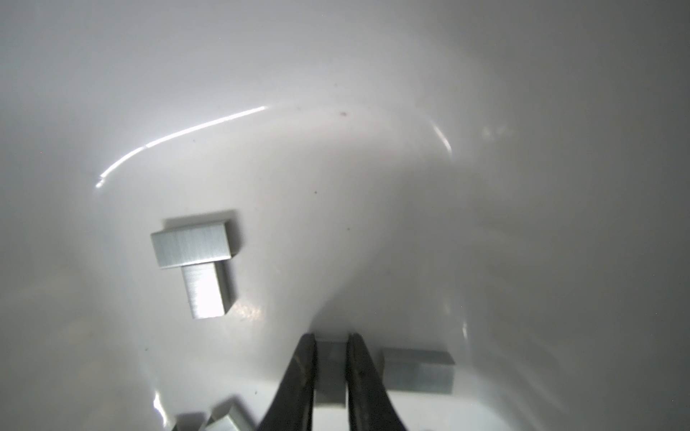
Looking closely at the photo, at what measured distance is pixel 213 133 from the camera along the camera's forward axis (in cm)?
8.0

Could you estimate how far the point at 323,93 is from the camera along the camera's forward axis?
7.6cm

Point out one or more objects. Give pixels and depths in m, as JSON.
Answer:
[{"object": "staple strip", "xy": [331, 369], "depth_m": 0.089}]

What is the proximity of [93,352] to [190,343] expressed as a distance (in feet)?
0.10

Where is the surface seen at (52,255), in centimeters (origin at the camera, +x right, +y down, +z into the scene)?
(-8.6, 1.3, 7.4)

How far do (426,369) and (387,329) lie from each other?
1.9cm

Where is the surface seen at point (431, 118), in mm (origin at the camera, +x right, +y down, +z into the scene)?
(32, -27, 78)

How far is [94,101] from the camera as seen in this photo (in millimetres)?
81

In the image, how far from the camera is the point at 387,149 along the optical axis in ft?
0.27

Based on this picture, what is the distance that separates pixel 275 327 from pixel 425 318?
0.06 meters

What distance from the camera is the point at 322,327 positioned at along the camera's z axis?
0.309ft

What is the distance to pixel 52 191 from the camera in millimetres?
73

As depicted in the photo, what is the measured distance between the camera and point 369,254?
9.0cm

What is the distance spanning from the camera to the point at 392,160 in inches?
3.26

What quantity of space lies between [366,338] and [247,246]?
0.186ft
